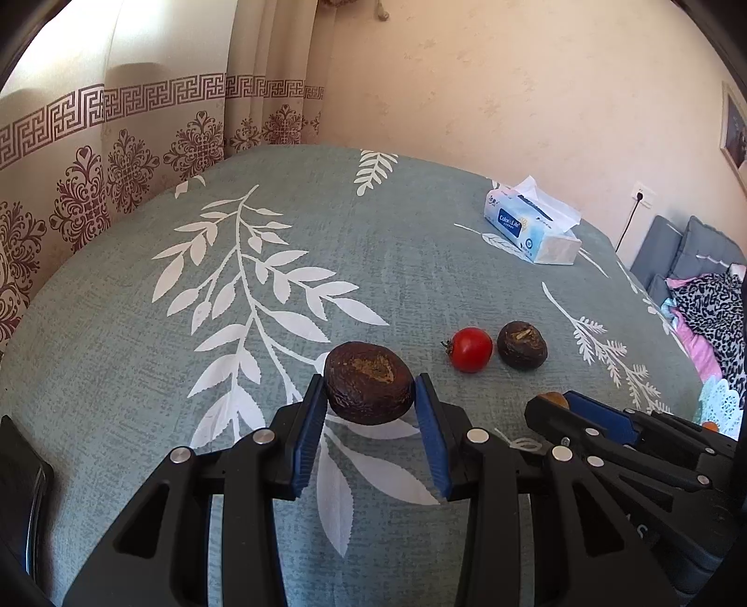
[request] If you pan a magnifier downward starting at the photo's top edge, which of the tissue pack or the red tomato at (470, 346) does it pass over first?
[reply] the tissue pack
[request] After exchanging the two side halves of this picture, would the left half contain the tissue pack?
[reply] yes
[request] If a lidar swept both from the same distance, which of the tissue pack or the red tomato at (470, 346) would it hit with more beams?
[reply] the tissue pack
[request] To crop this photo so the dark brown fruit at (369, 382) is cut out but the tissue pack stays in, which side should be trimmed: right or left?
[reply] left
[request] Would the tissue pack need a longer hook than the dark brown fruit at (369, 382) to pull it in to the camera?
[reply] yes
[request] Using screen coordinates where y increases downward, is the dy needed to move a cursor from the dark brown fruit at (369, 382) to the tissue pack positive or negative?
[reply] negative
